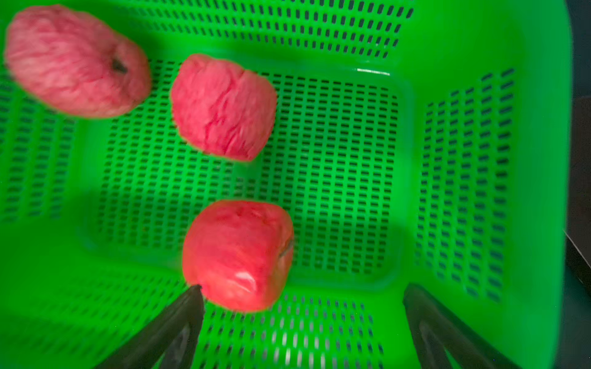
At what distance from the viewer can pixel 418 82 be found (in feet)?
0.62

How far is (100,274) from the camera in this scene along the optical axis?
0.17 meters

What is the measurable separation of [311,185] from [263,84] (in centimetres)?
9.1

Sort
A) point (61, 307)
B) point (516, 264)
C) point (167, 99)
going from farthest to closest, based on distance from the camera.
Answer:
point (167, 99) > point (61, 307) > point (516, 264)

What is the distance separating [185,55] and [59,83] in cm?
9.4

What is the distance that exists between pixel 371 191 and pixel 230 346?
157 mm

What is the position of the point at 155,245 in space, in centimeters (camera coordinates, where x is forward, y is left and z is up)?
(19.2, 13.3, -5.5)

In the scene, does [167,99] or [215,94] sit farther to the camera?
[167,99]

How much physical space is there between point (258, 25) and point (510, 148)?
19.4 centimetres

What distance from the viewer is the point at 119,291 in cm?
16.1

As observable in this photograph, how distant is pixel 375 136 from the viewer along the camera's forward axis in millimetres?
198

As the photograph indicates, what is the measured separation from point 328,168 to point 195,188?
0.13m

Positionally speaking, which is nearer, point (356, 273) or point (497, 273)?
point (497, 273)

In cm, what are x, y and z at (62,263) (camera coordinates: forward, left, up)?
(17.0, 19.4, -6.2)

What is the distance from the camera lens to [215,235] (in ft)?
0.45

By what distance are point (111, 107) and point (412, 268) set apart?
0.28m

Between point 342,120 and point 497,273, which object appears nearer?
point 497,273

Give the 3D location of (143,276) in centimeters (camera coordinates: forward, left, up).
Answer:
(17.8, 13.3, -7.6)

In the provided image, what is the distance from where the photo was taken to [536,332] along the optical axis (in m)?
0.10

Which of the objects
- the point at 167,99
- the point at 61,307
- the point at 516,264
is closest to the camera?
the point at 516,264

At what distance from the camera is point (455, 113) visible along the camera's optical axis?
16.0 cm

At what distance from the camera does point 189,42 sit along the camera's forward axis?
18.8 centimetres

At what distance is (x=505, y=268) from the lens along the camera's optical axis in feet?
0.38
